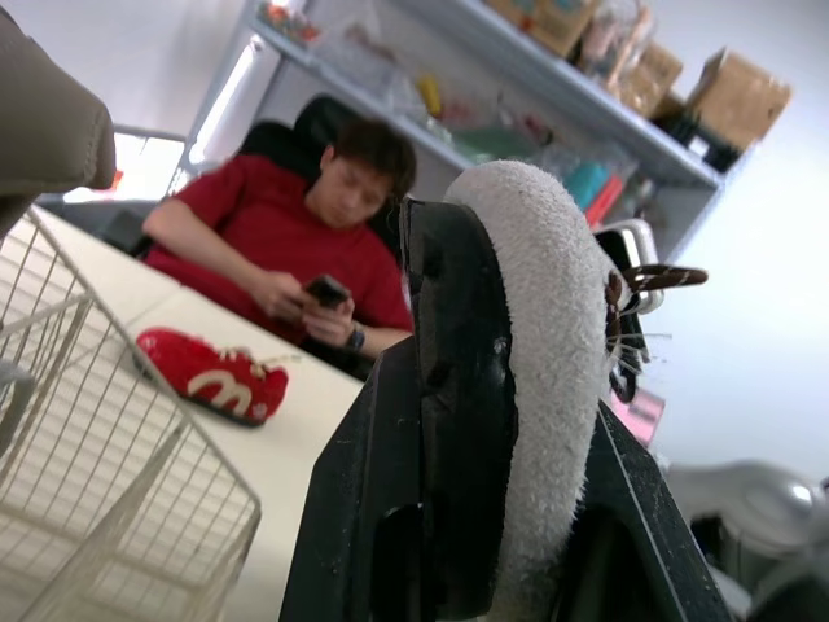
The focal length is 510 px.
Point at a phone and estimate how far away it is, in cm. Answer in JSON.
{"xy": [329, 292], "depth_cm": 94.9}
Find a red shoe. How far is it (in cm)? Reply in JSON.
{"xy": [223, 381], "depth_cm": 51.8}
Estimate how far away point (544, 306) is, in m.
0.061
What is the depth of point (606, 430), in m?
0.070
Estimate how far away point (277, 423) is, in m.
0.554
